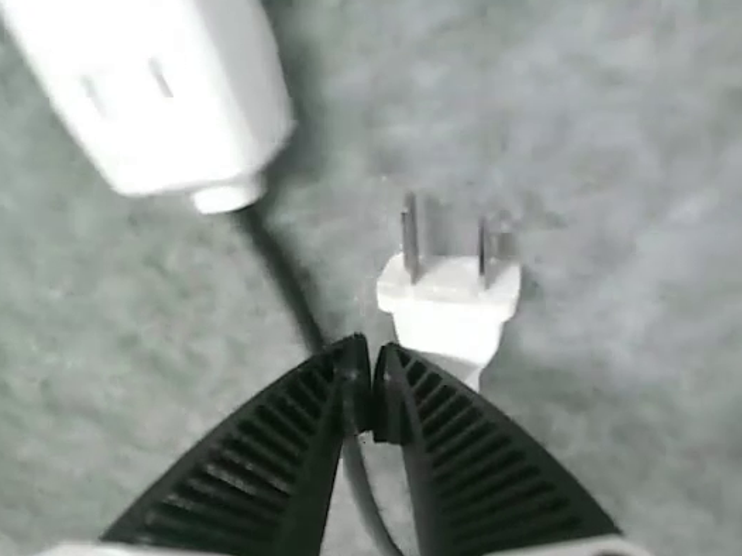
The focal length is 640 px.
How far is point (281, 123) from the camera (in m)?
0.109
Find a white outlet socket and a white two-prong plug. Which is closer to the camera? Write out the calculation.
White outlet socket: pixel (144, 51), depth ≈ 9.0 cm
White two-prong plug: pixel (449, 302), depth ≈ 11.1 cm
Depths: 9.0 < 11.1
Answer: white outlet socket
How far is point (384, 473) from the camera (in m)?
0.156
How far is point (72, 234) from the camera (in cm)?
13.8
